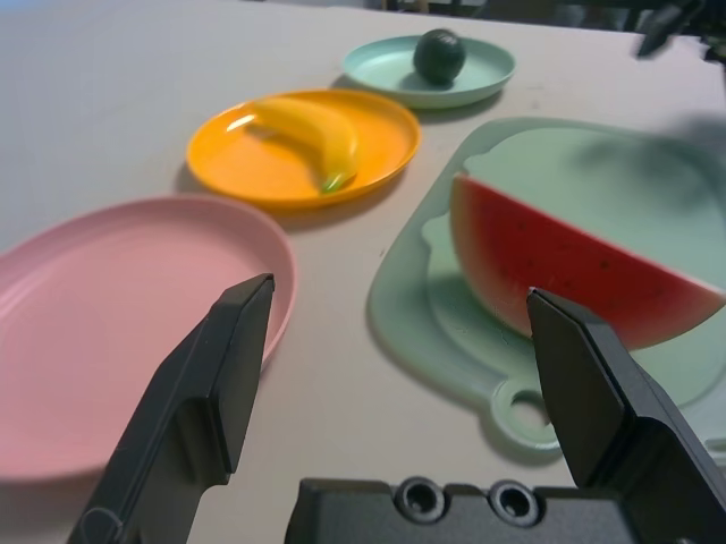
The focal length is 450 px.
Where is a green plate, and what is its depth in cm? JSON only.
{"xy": [381, 65], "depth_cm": 53.7}
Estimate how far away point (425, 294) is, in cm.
26.3
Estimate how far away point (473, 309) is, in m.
0.25
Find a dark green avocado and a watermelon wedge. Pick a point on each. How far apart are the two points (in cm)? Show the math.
Dark green avocado: at (439, 56), depth ≈ 46.9 cm
Watermelon wedge: at (513, 248), depth ≈ 21.8 cm
Offset in the image plane ≈ 21.8 cm
Depth offset = 46.9 − 21.8 = 25.1 cm
Distance = √(offset in the image plane² + depth offset²) = √(21.8² + 25.1²) = 33.2 cm
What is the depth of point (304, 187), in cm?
35.2
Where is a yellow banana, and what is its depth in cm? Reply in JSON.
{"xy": [315, 125], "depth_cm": 37.9}
